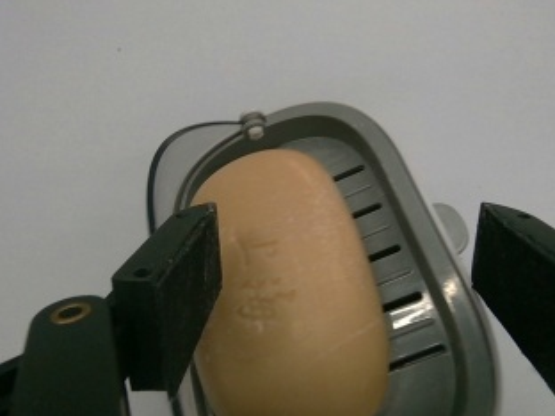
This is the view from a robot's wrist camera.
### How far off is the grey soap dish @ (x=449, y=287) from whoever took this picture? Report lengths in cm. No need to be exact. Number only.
10

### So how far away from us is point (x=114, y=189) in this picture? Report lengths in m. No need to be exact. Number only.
0.19

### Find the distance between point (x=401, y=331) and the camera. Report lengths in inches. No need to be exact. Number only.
5

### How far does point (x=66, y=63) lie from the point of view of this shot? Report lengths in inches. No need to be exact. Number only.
9

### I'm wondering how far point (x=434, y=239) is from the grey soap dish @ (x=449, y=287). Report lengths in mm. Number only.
16

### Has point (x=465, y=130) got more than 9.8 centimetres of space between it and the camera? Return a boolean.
true

